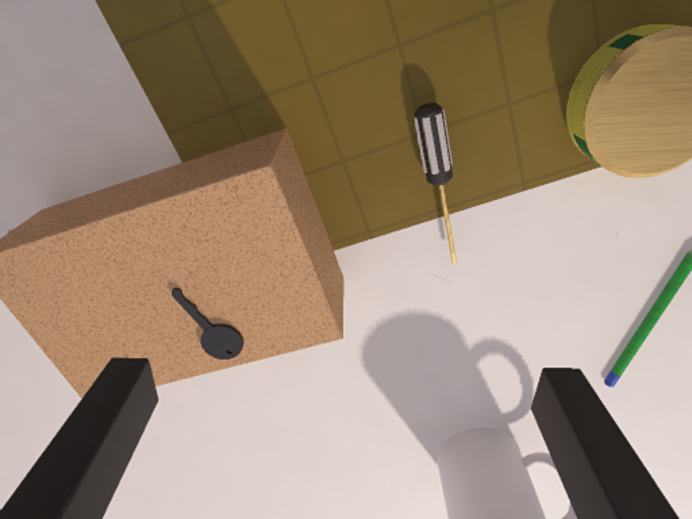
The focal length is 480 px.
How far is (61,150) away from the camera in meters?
0.323

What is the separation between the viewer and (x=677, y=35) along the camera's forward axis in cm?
25.4

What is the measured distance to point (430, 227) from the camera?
35.1cm

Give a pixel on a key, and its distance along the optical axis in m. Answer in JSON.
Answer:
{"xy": [212, 334], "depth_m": 0.297}

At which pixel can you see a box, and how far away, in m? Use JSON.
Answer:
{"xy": [185, 239], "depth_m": 0.268}

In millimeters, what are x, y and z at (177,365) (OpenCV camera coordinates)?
(-111, 70, 313)

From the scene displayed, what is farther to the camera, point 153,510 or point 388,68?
point 153,510

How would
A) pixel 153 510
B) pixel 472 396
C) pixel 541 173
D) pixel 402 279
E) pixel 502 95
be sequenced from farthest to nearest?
pixel 153 510
pixel 472 396
pixel 402 279
pixel 541 173
pixel 502 95

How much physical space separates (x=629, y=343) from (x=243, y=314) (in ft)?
1.051

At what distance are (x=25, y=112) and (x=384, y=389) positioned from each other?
346 mm

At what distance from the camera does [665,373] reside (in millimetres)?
420

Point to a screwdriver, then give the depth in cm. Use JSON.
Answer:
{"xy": [435, 154], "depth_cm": 30.3}

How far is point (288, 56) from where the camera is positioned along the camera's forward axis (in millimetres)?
292

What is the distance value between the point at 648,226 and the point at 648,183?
0.035 m

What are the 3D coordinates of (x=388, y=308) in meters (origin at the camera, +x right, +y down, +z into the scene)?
(0.035, 0.040, 0.387)

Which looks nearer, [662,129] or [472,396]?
[662,129]

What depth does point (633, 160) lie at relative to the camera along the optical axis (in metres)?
0.287

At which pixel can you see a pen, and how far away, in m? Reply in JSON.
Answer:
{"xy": [650, 319], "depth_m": 0.382}

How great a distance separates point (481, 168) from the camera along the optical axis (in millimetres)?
326

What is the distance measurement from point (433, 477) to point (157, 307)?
346mm

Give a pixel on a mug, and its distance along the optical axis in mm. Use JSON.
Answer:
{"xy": [489, 477], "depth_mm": 408}

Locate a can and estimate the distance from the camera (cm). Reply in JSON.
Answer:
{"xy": [635, 102], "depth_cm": 27.1}

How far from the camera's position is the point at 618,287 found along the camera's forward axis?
14.80 inches
